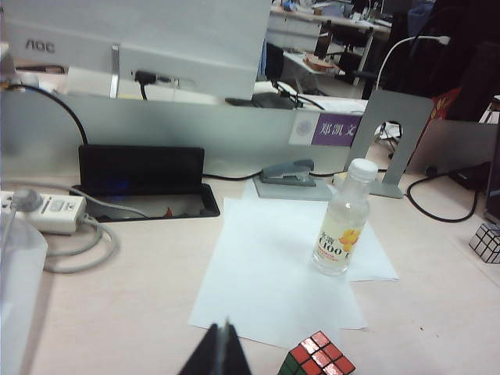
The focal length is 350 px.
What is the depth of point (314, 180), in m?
0.875
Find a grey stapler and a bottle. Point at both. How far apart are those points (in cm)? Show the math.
Grey stapler: pixel (294, 172), depth ≈ 82.1 cm
Bottle: pixel (348, 210), depth ≈ 54.4 cm
Difference across the image ≈ 8.9 cm
Depth difference = 82.1 - 54.4 = 27.7 cm
Distance = sqrt(difference across the image^2 + depth difference^2) = sqrt(8.9^2 + 27.7^2) = 29.1 cm
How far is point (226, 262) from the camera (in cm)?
58.7
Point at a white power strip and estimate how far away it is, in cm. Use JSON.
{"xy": [56, 215], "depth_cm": 54.6}
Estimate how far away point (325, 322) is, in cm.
52.3
